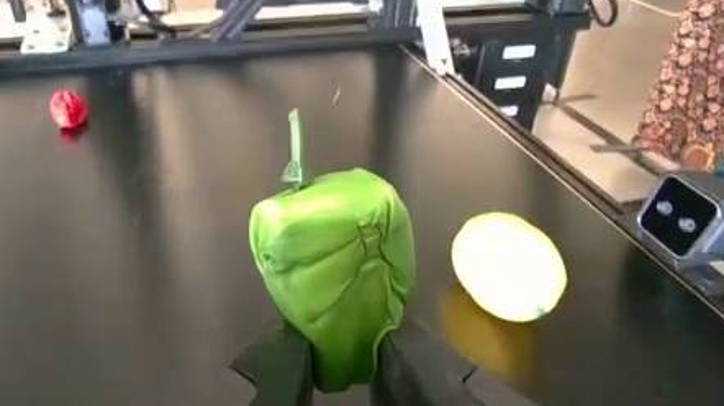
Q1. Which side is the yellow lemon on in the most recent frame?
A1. right

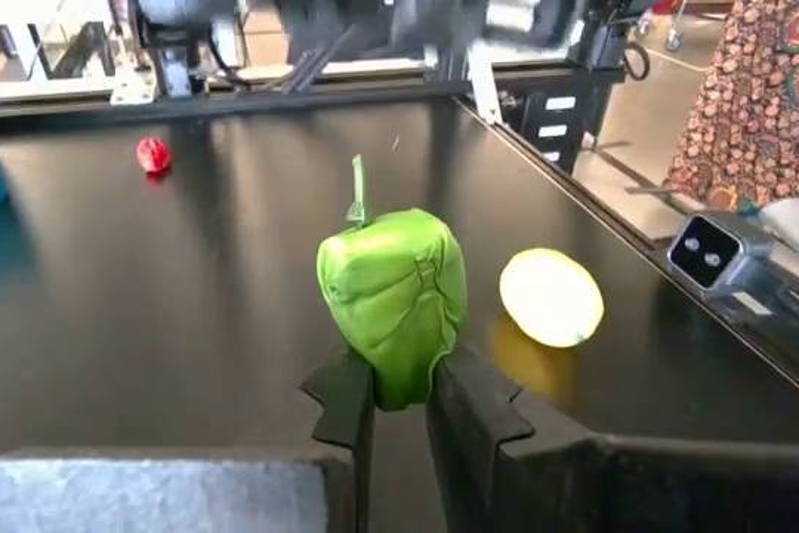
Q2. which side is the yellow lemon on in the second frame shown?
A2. right

